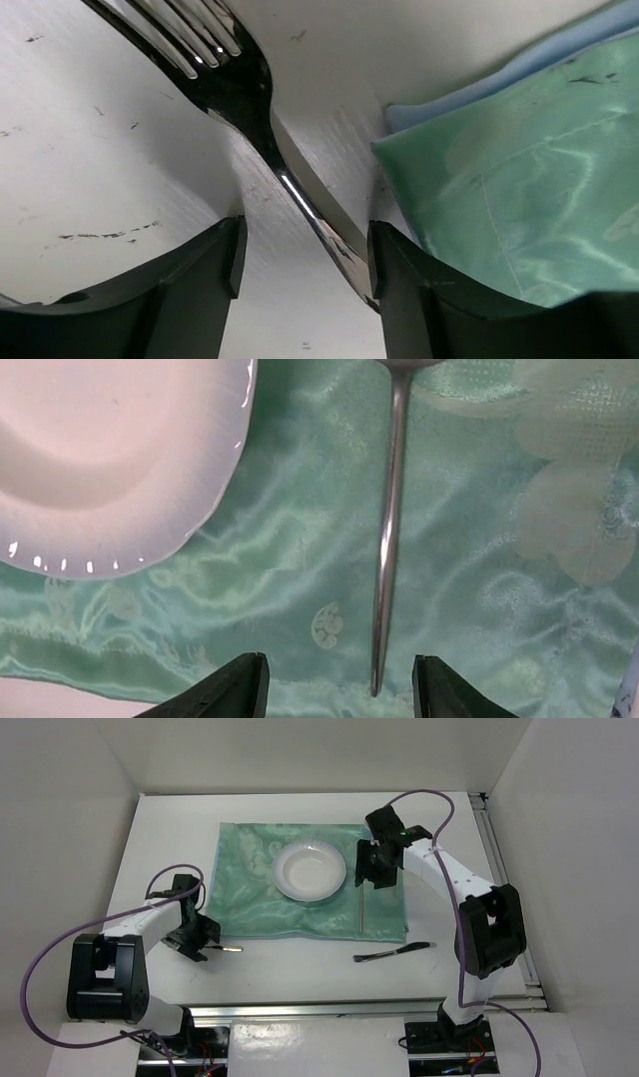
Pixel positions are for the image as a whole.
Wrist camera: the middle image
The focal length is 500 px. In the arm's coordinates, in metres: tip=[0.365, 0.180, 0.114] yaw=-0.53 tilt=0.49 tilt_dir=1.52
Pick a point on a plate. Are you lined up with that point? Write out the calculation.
Plate: at (82, 417)
Where the gripper would land: (394, 562)
Gap right in the image: about -0.143 m
Gap up in the image: about 0.062 m
Image right, in the arm's axes = (cos(yaw), sin(yaw)) = (cos(-0.53), sin(-0.53)) = (0.863, -0.506)
Image up, in the arm's axes = (-sin(yaw), cos(yaw)) = (0.506, 0.863)
Move = gap right * image right + gap up * image up = -0.143 * (0.863, -0.506) + 0.062 * (0.506, 0.863) = (-0.092, 0.126) m
Goal = tip + move = (0.365, 0.180) + (-0.092, 0.126) = (0.273, 0.306) m
Length of the move = sqrt((-0.092)^2 + 0.126^2) = 0.156 m
Lined up (within 0.02 m)? 0.156 >= 0.02, so no
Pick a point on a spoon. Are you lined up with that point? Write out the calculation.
Spoon: at (387, 543)
Where the gripper would land: (394, 562)
Gap right in the image: about -0.003 m
Gap up in the image: about 0.009 m
Image right, in the arm's axes = (cos(yaw), sin(yaw)) = (cos(-0.53), sin(-0.53)) = (0.863, -0.506)
Image up, in the arm's axes = (-sin(yaw), cos(yaw)) = (0.506, 0.863)
Move = gap right * image right + gap up * image up = -0.003 * (0.863, -0.506) + 0.009 * (0.506, 0.863) = (0.002, 0.009) m
Goal = tip + move = (0.365, 0.180) + (0.002, 0.009) = (0.367, 0.189) m
Length of the move = sqrt(0.002^2 + 0.009^2) = 0.009 m
Lined up (within 0.02 m)? 0.009 < 0.02, so yes
